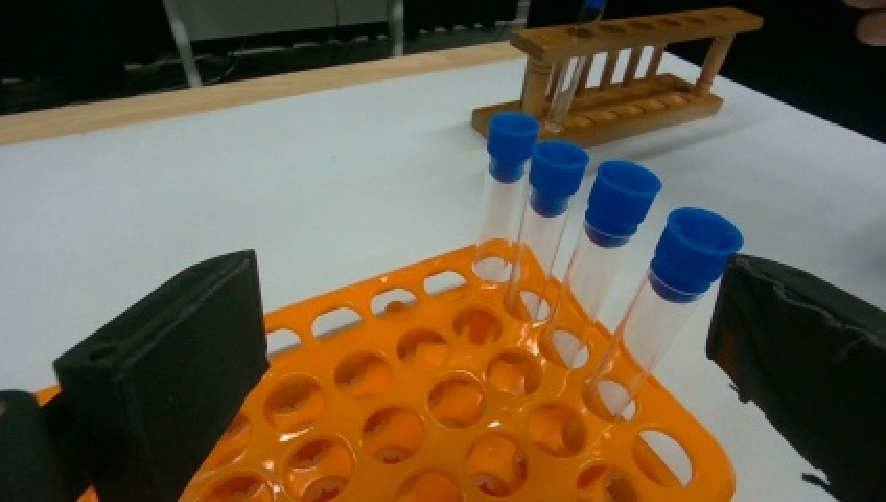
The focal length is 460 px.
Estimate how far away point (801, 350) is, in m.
0.067
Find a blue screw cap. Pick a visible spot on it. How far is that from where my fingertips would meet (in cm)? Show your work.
Where the fingertips would meet: at (481, 282), depth ≈ 11.4 cm
Blue screw cap: at (561, 160), depth ≈ 13.2 cm
Forward = object depth - fingertip depth = 13.2 - 11.4 = 1.8 cm
Right of the fingertips ≈ 2.5 cm
Down from the fingertips ≈ -3.4 cm
Total distance = sqrt(forward^2 + right^2 + down^2) = sqrt(1.8^2 + 2.5^2 + (-3.4)^2) = 4.6 cm
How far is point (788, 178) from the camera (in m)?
0.355
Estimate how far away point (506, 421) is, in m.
0.140
